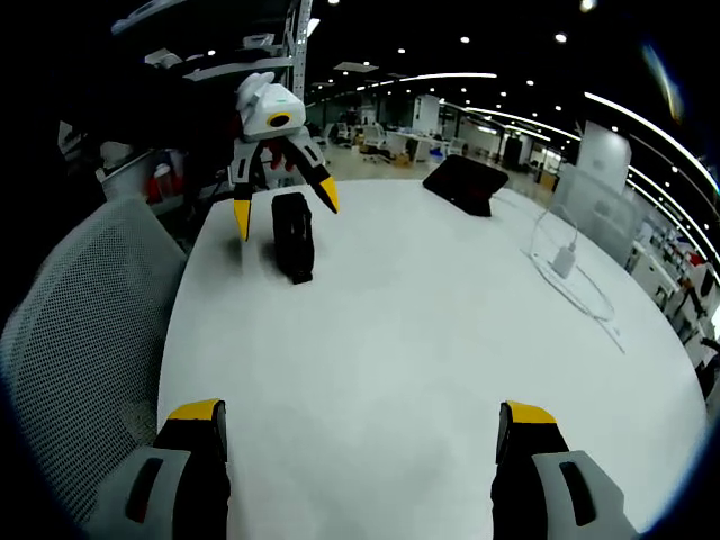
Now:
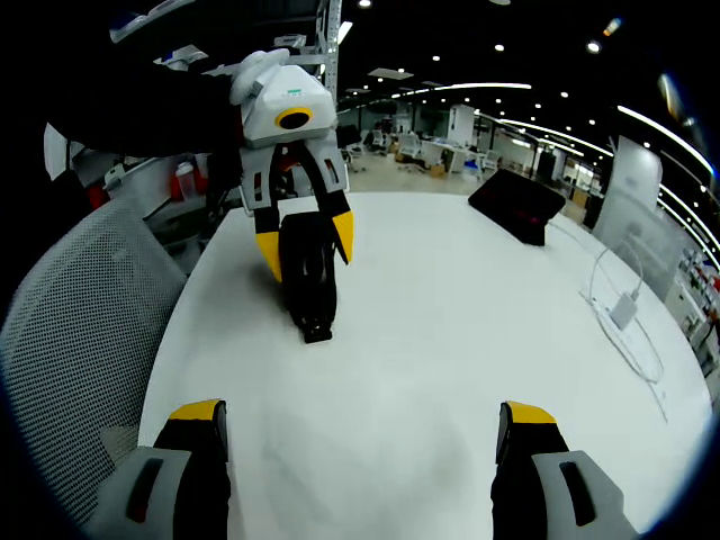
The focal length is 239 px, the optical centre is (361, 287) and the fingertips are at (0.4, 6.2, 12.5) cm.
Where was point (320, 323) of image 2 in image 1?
[303, 269]
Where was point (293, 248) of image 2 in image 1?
[281, 215]
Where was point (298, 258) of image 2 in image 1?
[287, 222]
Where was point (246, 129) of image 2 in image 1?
[246, 127]
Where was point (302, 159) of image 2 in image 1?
[284, 148]
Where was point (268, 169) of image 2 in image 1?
[251, 157]
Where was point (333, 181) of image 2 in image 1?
[314, 159]
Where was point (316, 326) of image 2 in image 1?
[300, 271]
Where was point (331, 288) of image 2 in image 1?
[310, 244]
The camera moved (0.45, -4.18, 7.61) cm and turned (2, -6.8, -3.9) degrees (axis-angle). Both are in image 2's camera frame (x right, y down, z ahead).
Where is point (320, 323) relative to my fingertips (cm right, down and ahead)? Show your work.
Match in image 1: (303, 269)
Lens distortion: small
Without the rotation = (303, 269) rotated by (-2, 6.8, 3.9) degrees = (333, 275)
Parallax in y = 275 - 323 = -48 px
Pixels from centre = 275 - 287 = -12 px
Depth = (focal length × move down - pixels from centre × move ahead) / parallax = (239 × (-4.18) - (-12) × 7.61) / (-48) = (-999.02 - (-91.32)) / (-48) = -907.7 / (-48) = 18.9 cm
Right of the camera = (x - centre x) × depth / focal length = (320 - 361) × 18.9 / 239 = -3.2 cm
Down from the camera = (y - centre y) × depth / focal length = (323 - 287) × 18.9 / 239 = 2.8 cm
Offset = (right, down, depth) - fingertips = (-3.2, 2.8, 18.9) - (0.4, 6.2, 12.5) = (-3.6, -3.4, 6.4) cm
Is that point where the fingertips would close? no
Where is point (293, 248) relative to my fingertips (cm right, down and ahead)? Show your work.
Match in image 1: (281, 215)
Lens distortion: too large to triangulate
Estimated depth ≈ 18.3 cm
Right of the camera ≈ -5.5 cm
Down from the camera ≈ -3.2 cm
Offset = (right, down, depth) - fingertips = (-5.5, -3.2, 18.3) - (0.4, 6.2, 12.5) = (-5.9, -9.4, 5.8) cm
Is that point where the fingertips would close? no
